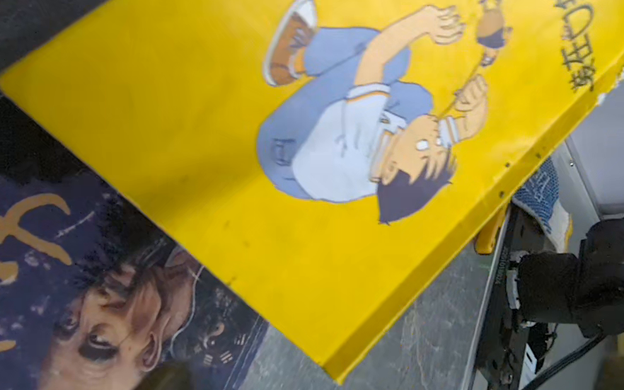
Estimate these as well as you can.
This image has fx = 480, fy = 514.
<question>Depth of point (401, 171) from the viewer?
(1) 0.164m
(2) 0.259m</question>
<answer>1</answer>
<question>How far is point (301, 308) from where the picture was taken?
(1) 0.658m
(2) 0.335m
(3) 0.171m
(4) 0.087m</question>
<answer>3</answer>
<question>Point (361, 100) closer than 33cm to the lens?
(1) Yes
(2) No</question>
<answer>1</answer>
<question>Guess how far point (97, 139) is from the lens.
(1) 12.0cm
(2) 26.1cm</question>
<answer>1</answer>
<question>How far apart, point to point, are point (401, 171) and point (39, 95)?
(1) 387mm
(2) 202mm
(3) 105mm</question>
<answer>3</answer>
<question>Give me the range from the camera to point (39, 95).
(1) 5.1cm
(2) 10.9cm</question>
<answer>2</answer>
